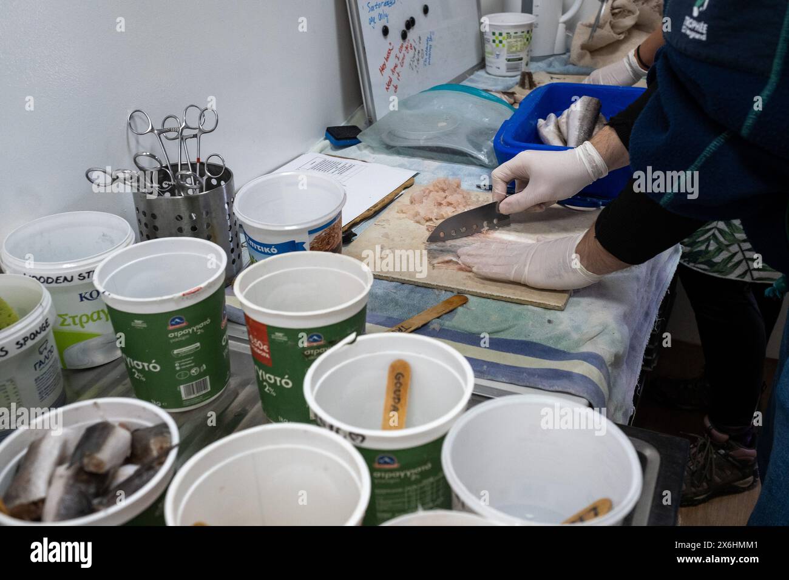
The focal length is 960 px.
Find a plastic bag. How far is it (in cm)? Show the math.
Location: (442, 125)
Edges: (359, 133), (510, 114)
Apparent size = √((510 − 359)² + (133 − 114)²) = 152 px
True size ≈ 28.2 cm
Distance from the camera = focal length × true size ÷ apparent size = 960 × 28.2 ÷ 152 = 178.1 cm
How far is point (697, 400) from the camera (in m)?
2.09
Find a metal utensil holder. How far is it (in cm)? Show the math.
Location: (195, 217)
Edges: (135, 199), (237, 230)
Apparent size = √((237 − 135)² + (230 − 199)²) = 107 px
True size ≈ 13.8 cm
Distance from the camera = focal length × true size ÷ apparent size = 960 × 13.8 ÷ 107 = 123.8 cm
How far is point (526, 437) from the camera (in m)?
0.98
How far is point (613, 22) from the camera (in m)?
2.09
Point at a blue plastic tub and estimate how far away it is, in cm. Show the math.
Location: (556, 105)
Edges: (517, 110), (630, 171)
Apparent size = √((630 − 517)² + (171 − 110)²) = 128 px
True size ≈ 22.6 cm
Distance from the camera = focal length × true size ÷ apparent size = 960 × 22.6 ÷ 128 = 169.5 cm
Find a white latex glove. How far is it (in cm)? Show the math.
Location: (530, 263)
Edges: (457, 255), (601, 277)
Apparent size = √((601 − 457)² + (277 − 255)²) = 146 px
True size ≈ 20.6 cm
Distance from the camera = focal length × true size ÷ apparent size = 960 × 20.6 ÷ 146 = 135.5 cm
